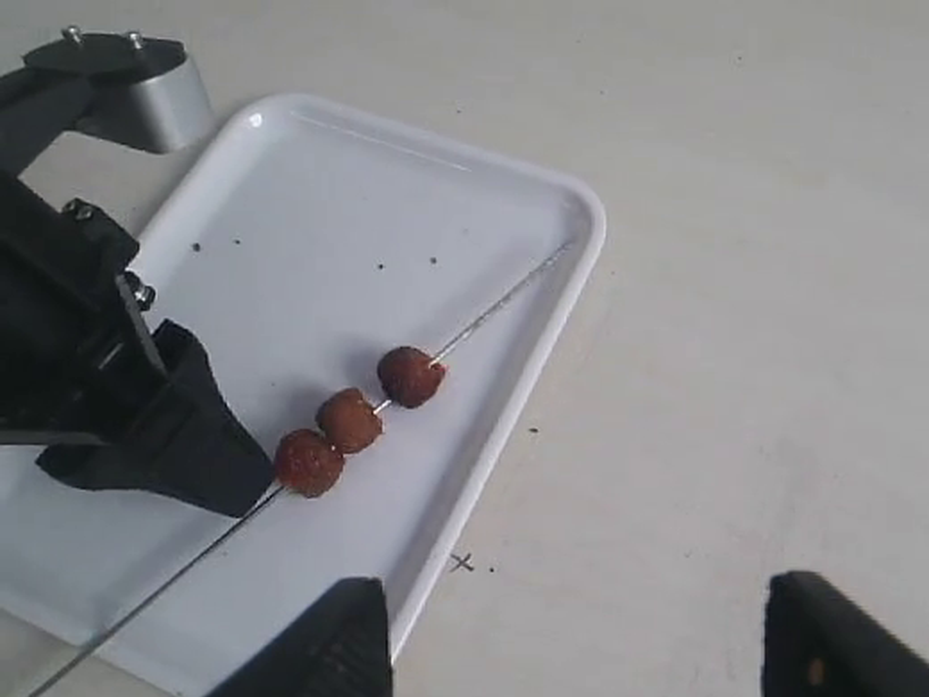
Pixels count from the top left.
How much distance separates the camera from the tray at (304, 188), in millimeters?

Its depth is about 422 millimeters.

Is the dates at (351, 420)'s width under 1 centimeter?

nope

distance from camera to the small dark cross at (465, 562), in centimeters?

Maybe 33.6 centimeters.

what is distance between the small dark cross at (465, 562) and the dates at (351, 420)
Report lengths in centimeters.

Roughly 7.0 centimeters.

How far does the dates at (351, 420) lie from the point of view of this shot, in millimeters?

About 341 millimeters from the camera.

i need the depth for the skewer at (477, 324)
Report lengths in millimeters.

The camera is 383 millimeters from the skewer at (477, 324).

